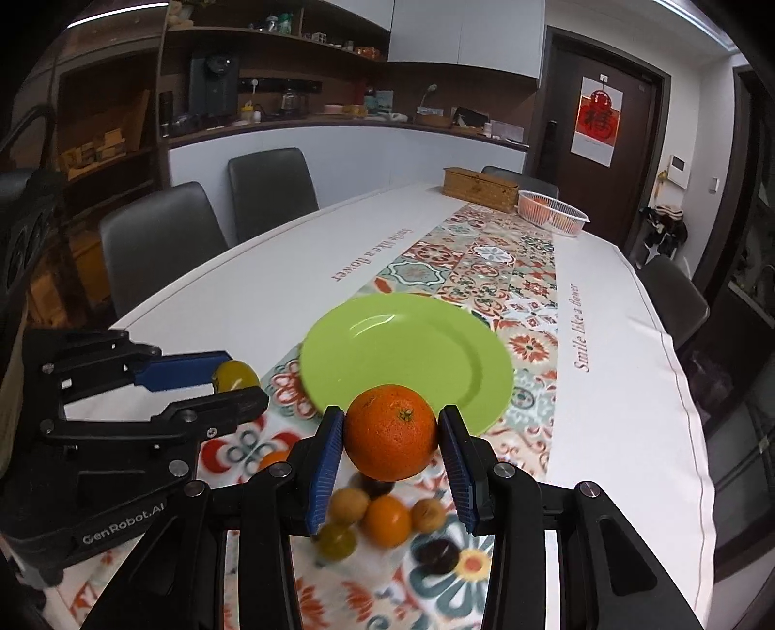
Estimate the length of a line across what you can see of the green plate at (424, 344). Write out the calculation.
Real size ≈ 22.2 cm
Edges: (303, 343), (512, 375)
Size in the image = √((512 - 303)² + (375 - 343)²) = 211 px
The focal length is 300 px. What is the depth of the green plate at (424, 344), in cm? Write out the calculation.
Distance = focal length · real size / size in the image = 300 · 22.2 / 211 = 31.6 cm
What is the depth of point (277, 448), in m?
0.23
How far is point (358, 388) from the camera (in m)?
0.28
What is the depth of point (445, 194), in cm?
96.6
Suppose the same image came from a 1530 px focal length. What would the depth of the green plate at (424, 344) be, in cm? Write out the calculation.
Distance = focal length · real size / size in the image = 1530 · 22.2 / 211 = 161.0 cm
